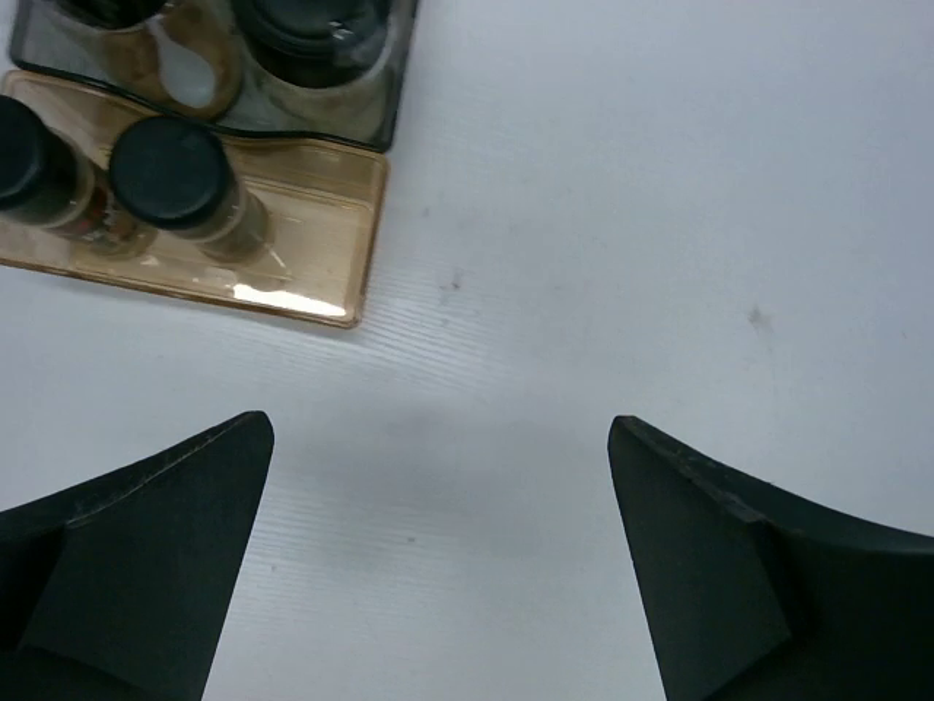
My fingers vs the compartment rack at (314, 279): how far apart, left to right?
left 0.075 meters
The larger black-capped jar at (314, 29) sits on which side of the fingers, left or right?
left
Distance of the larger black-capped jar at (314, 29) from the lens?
~0.204 meters
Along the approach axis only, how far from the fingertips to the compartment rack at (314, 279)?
~0.148 meters
